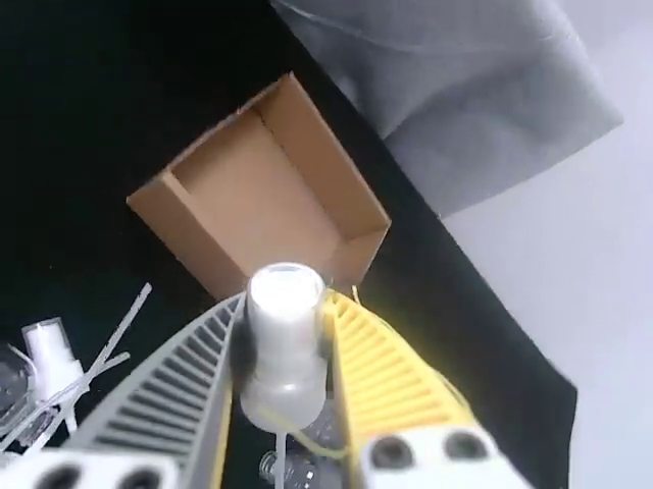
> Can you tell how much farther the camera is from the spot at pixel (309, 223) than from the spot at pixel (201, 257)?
12.2 centimeters
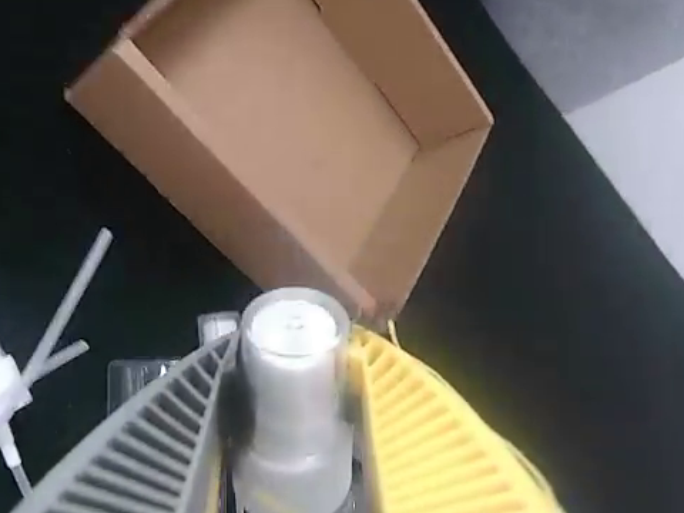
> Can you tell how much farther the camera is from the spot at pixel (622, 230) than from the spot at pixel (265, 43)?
20.6 centimeters
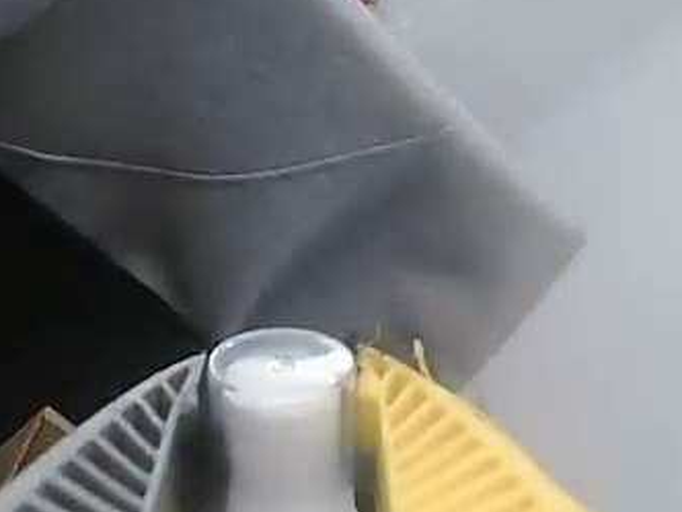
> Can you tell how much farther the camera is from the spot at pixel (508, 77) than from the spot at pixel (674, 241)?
37.4 centimeters
